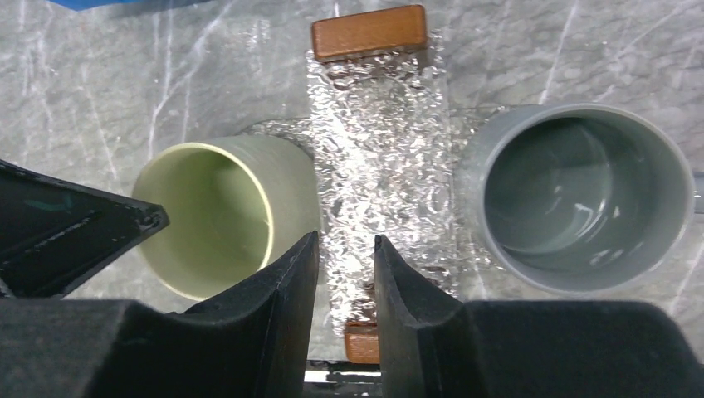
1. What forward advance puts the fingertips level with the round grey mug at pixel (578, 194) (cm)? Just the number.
7.7
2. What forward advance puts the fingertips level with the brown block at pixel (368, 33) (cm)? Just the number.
9.7
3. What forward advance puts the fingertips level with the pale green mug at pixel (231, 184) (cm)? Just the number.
9.8
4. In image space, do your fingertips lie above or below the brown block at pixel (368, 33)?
below
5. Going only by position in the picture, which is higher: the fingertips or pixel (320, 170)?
pixel (320, 170)
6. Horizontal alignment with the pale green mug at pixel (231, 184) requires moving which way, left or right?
left
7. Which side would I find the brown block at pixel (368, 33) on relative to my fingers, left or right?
right
